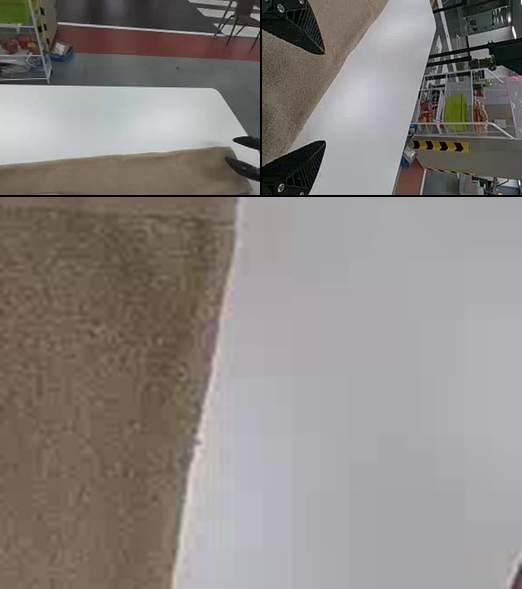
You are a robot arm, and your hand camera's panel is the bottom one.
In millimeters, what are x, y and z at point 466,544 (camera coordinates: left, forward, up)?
(-133, 554, -100)

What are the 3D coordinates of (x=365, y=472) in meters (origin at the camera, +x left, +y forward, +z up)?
(-0.053, 0.429, -0.041)

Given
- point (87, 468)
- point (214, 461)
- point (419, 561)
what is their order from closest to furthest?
point (87, 468) < point (214, 461) < point (419, 561)

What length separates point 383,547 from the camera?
48.1 centimetres

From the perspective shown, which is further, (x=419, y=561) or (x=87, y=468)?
(x=419, y=561)

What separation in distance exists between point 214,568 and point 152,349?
0.486ft

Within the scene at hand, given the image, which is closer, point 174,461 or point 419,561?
point 174,461

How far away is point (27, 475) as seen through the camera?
0.26 metres

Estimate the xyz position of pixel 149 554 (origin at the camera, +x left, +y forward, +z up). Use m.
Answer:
(0.046, 0.315, -0.065)

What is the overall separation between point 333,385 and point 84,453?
140mm

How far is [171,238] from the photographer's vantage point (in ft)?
0.82

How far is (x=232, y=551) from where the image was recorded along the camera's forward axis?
0.38m

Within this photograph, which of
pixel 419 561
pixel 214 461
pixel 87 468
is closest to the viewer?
pixel 87 468

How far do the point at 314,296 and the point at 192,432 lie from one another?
87 millimetres

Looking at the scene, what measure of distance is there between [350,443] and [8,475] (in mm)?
197

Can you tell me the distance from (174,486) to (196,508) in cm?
4.9

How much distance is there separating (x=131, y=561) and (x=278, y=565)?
0.12 meters

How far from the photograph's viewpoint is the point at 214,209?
24.9 cm

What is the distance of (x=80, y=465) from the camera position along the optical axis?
0.909 feet

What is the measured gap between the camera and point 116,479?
0.29 metres

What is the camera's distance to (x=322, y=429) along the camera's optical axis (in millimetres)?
385

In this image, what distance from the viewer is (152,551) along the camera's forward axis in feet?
1.03
